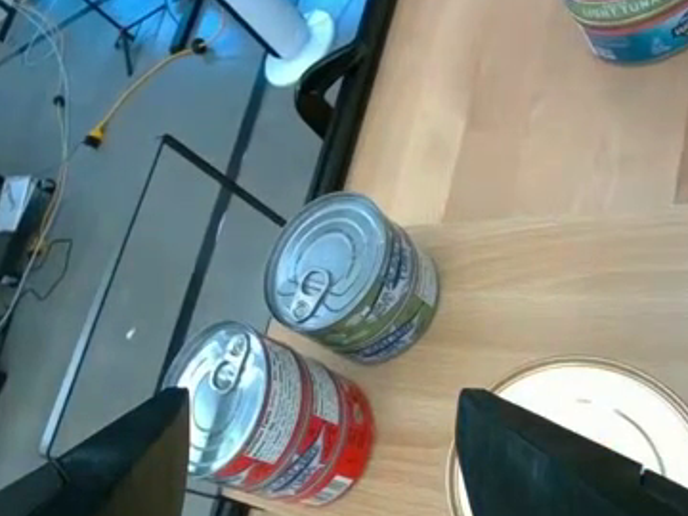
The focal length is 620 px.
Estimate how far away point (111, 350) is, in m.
2.215
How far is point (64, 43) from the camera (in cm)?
377.8
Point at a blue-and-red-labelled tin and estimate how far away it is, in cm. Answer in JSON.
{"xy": [641, 43], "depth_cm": 36.8}
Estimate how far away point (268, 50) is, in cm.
220.7
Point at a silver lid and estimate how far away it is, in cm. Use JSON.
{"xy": [329, 253], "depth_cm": 35.2}
